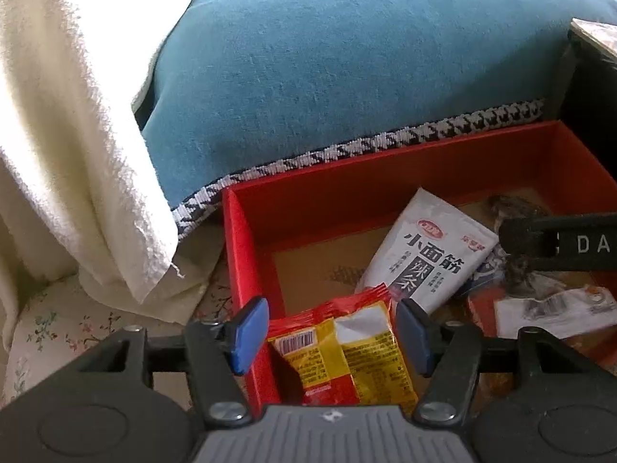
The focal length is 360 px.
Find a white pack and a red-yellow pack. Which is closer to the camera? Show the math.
White pack: at (425, 254), depth ≈ 23.5 cm
Red-yellow pack: at (353, 350), depth ≈ 18.7 cm
Comparison: 18.7 < 23.5
Answer: red-yellow pack
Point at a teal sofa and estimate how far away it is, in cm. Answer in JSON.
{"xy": [353, 71], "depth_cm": 20.8}
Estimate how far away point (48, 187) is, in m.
0.15
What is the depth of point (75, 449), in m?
0.04
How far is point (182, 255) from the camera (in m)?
0.26
